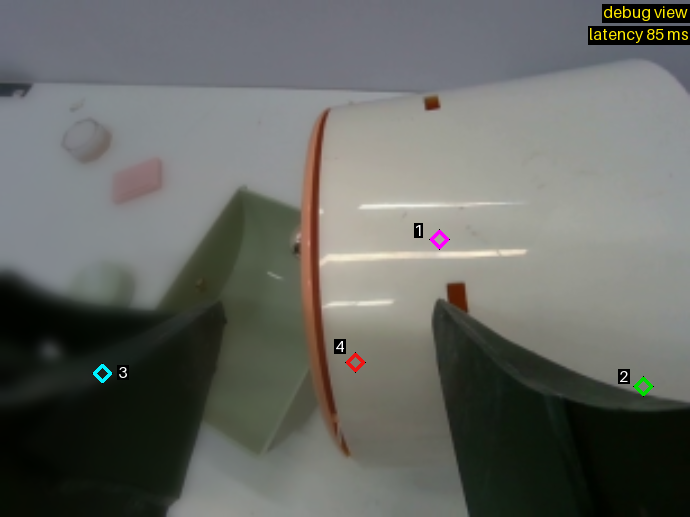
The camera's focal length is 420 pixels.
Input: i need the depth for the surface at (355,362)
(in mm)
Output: 179
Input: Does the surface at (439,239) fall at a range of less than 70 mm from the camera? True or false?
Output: False
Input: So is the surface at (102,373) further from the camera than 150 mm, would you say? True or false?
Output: False
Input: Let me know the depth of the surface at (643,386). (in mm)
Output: 161
